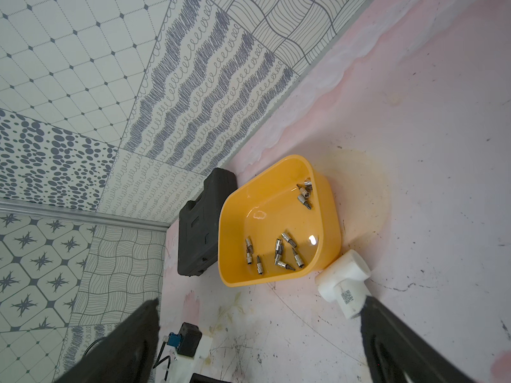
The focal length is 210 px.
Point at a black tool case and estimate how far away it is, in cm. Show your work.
Position in the image: (199, 214)
Edge pixels: (187, 275), (217, 168)
Apparent size = √((217 - 187)² + (275 - 168)²) = 111 px
Actual size ≈ 26.9 cm
Distance = focal length × actual size / apparent size = 210 × 26.9 / 111 = 50.9 cm
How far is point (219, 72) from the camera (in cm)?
44.9
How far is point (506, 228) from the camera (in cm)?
18.7
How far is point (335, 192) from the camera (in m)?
0.325
